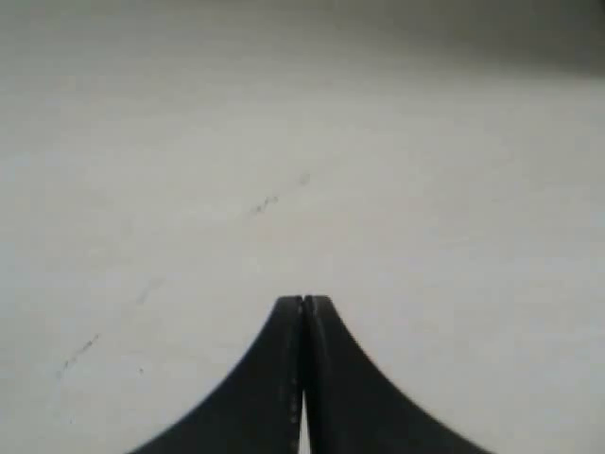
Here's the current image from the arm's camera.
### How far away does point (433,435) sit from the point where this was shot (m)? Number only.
0.062

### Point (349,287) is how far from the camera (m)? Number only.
0.236

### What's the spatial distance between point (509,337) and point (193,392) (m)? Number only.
0.154

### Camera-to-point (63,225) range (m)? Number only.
0.261

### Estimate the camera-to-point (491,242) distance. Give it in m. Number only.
0.237

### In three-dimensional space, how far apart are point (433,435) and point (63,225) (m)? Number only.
0.249

